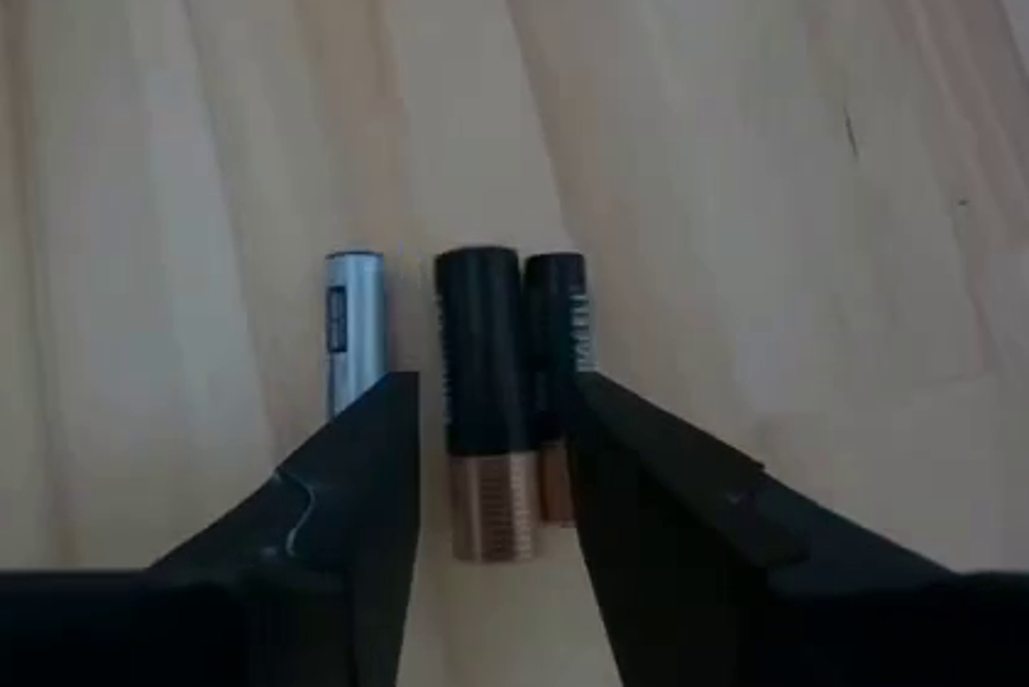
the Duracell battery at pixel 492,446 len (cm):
5
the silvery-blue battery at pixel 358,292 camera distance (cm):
13
